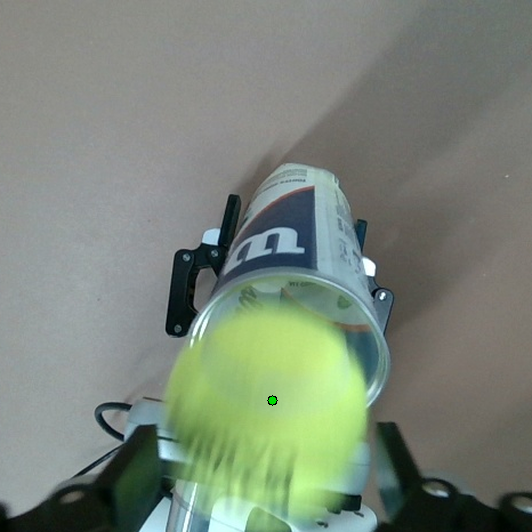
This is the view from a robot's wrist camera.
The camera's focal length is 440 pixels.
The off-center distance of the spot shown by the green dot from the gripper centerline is 0.3 cm to the right.
